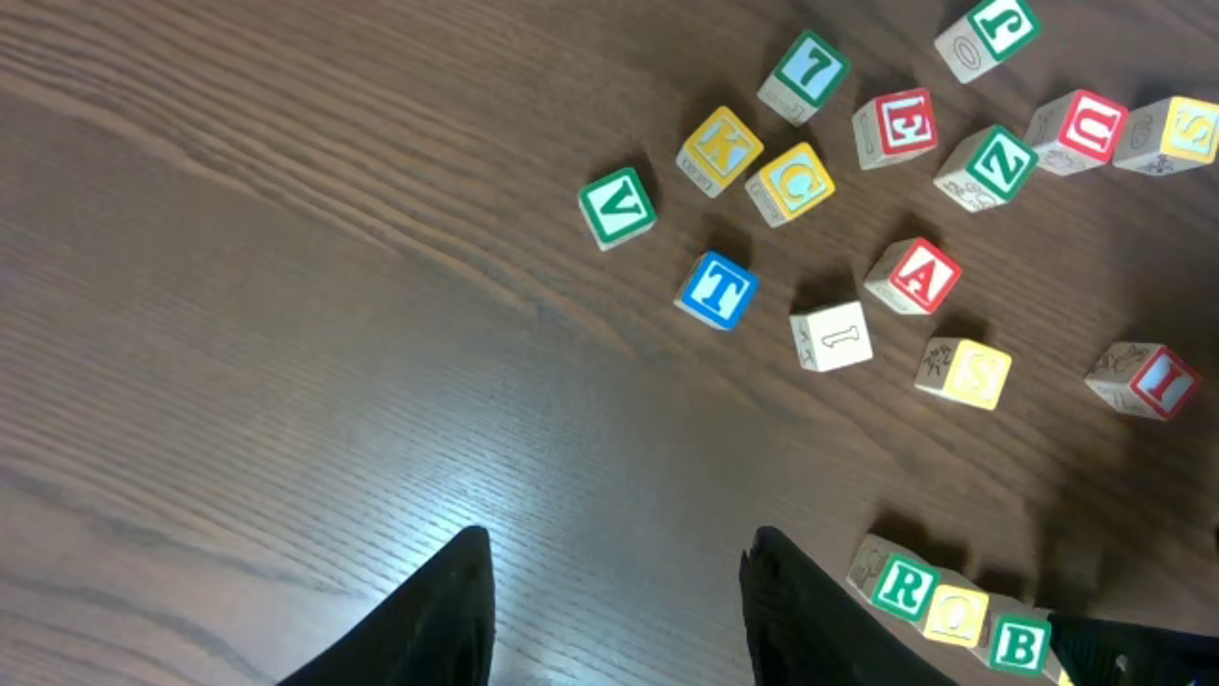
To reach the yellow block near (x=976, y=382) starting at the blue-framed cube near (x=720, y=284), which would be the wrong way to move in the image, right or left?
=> left
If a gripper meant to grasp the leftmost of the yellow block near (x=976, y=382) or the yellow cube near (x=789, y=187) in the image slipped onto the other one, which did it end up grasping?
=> the yellow block
